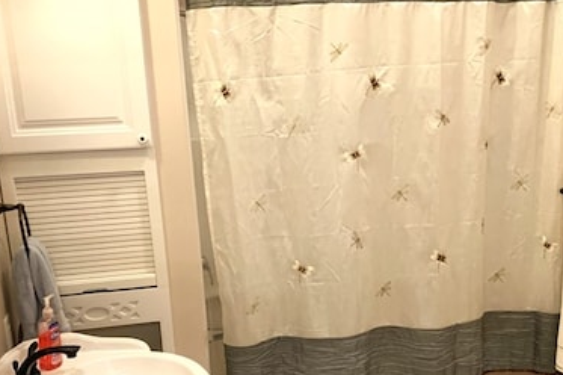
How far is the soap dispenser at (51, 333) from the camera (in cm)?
189.0
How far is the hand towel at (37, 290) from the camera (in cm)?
199.9
